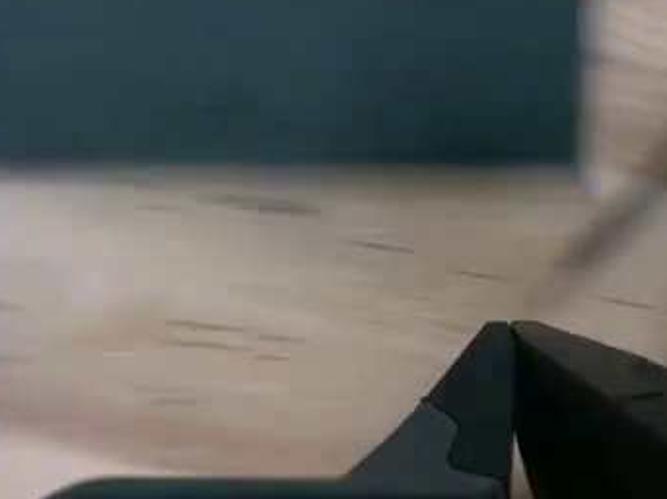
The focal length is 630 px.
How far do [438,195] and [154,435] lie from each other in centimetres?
9.1

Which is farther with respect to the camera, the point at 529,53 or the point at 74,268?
the point at 74,268

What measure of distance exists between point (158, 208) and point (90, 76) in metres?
0.032

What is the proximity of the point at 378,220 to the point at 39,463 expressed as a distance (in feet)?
0.340

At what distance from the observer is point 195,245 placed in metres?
0.152

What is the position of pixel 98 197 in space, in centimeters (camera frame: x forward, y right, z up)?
(15.4, -5.2, 1.2)

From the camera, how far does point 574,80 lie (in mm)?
130

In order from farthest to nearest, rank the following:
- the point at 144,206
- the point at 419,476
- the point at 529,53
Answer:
the point at 144,206 > the point at 529,53 > the point at 419,476

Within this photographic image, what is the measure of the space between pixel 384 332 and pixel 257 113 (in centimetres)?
5.7

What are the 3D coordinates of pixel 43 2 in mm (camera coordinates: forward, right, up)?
(147, -61, 53)

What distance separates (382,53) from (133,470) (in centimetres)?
11.6

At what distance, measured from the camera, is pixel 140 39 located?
0.145 m

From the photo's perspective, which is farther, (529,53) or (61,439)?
(61,439)

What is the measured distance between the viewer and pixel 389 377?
0.490 feet

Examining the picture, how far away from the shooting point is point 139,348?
159mm

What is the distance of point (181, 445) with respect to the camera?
0.535 ft

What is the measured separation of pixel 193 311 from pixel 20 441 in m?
0.056

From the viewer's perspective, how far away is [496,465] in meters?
0.060

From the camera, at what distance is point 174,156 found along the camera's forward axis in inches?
5.85

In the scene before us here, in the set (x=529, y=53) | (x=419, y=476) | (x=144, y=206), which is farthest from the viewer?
(x=144, y=206)

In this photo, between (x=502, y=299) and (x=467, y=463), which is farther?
(x=502, y=299)

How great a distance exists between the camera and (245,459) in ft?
0.528

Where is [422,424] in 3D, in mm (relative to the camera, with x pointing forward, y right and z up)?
(70, 10, -19)
